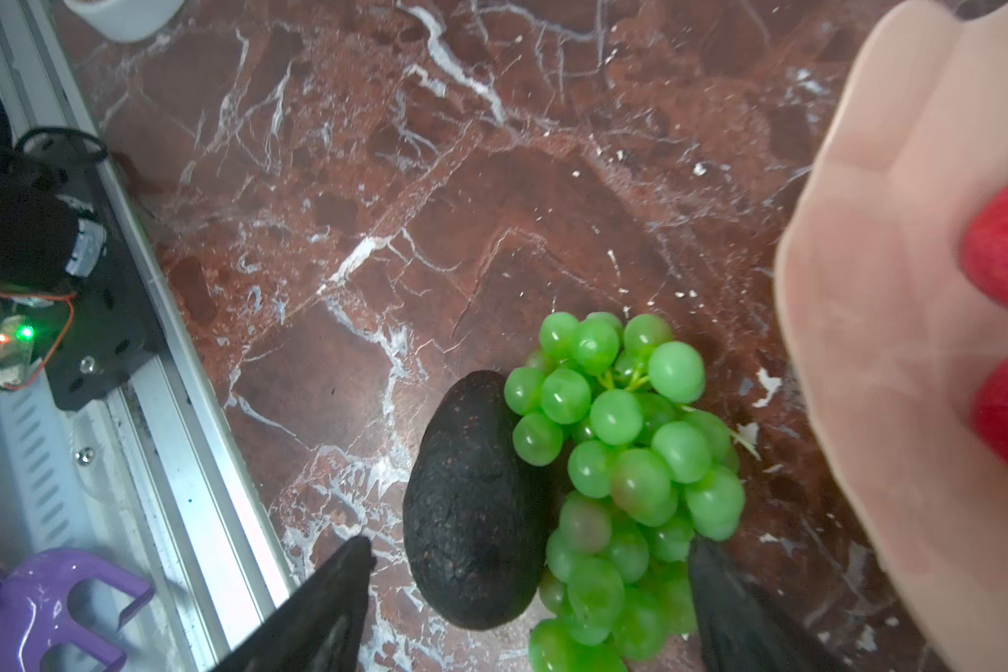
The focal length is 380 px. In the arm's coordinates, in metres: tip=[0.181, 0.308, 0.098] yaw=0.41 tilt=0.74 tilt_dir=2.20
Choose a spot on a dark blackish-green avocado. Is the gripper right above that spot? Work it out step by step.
Dark blackish-green avocado: at (477, 497)
Spot straight below the gripper: (545, 517)
Error right in the image ≈ -0.023 m
Error up in the image ≈ 0.008 m
Image right, in the arm's axes = (cos(yaw), sin(yaw)) = (cos(0.41), sin(0.41)) = (0.917, 0.399)
Image up, in the arm's axes = (-sin(yaw), cos(yaw)) = (-0.399, 0.917)
Move = error right · image right + error up · image up = -0.023 · (0.917, 0.399) + 0.008 · (-0.399, 0.917) = (-0.024, -0.002) m
New position = tip + move = (0.181, 0.308) + (-0.024, -0.002) = (0.157, 0.306) m
Length of the move = √((-0.024)² + (-0.002)²) = 0.024 m
Lined up (within 0.02 m)? 0.024 ≥ 0.02, so no
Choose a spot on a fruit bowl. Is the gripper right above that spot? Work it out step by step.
Fruit bowl: at (960, 102)
Spot straight below the gripper: (545, 517)
Error right in the image ≈ 0.166 m
Error up in the image ≈ 0.145 m
Image right, in the arm's axes = (cos(yaw), sin(yaw)) = (cos(0.41), sin(0.41)) = (0.917, 0.399)
Image up, in the arm's axes = (-sin(yaw), cos(yaw)) = (-0.399, 0.917)
Move = error right · image right + error up · image up = 0.166 · (0.917, 0.399) + 0.145 · (-0.399, 0.917) = (0.094, 0.199) m
New position = tip + move = (0.181, 0.308) + (0.094, 0.199) = (0.275, 0.507) m
Length of the move = √(0.094² + 0.199²) = 0.220 m
Lined up (within 0.02 m)? 0.220 ≥ 0.02, so no
